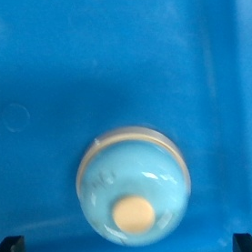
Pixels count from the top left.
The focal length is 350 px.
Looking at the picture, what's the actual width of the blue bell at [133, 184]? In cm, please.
Roughly 6.2 cm
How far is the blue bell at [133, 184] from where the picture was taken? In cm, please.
Roughly 17.9 cm
